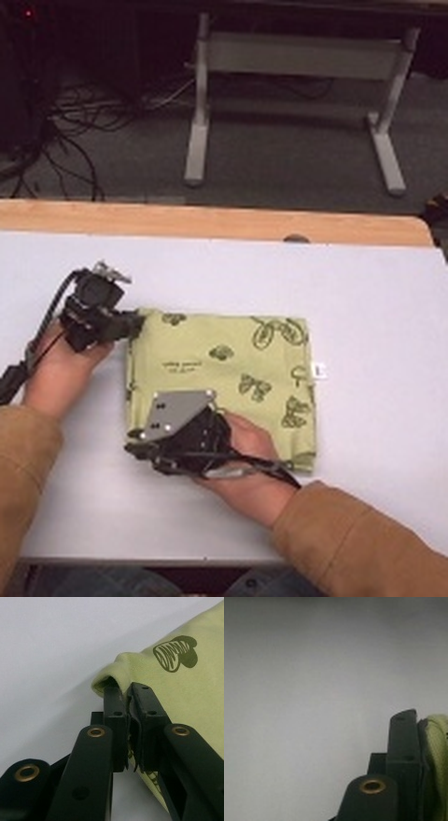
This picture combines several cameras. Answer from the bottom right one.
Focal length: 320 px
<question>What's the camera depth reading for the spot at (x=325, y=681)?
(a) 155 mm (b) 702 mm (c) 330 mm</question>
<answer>a</answer>
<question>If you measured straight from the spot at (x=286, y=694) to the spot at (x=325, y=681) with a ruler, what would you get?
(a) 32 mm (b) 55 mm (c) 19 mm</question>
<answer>c</answer>
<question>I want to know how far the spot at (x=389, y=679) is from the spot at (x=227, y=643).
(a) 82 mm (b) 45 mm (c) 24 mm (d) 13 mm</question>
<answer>a</answer>
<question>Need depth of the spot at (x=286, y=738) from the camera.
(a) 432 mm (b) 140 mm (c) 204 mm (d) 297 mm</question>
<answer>b</answer>
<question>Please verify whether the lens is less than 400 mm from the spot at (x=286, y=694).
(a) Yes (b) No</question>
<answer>a</answer>
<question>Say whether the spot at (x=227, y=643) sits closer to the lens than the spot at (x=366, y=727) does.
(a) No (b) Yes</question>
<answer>a</answer>
